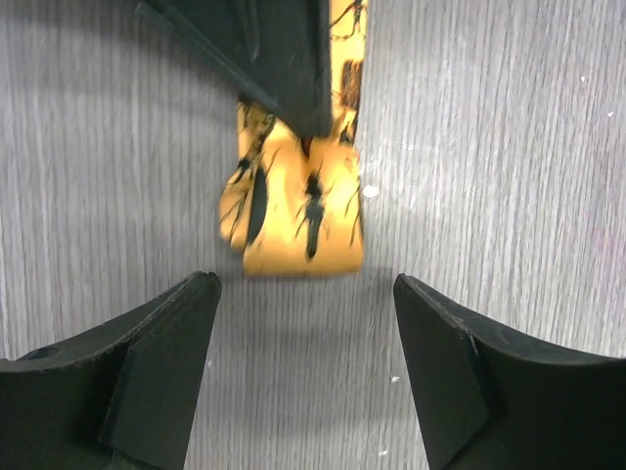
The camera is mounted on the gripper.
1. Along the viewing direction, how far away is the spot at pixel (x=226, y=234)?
About 13.5 cm.
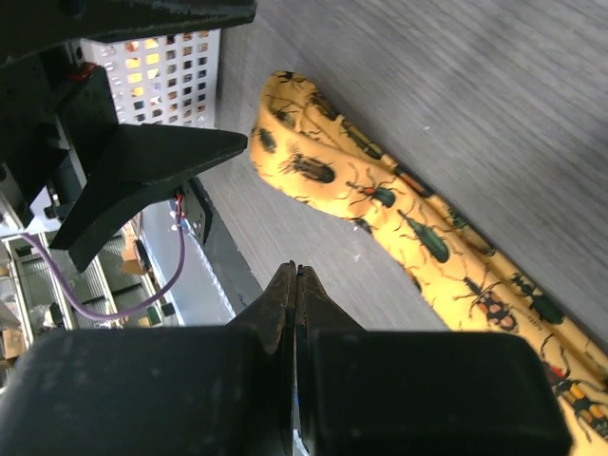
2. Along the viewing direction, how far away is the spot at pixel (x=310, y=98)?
About 20.8 cm.
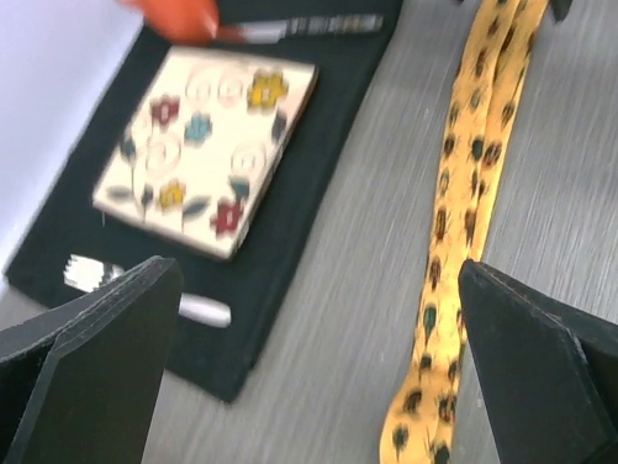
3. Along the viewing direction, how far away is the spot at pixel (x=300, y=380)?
About 40.1 cm.
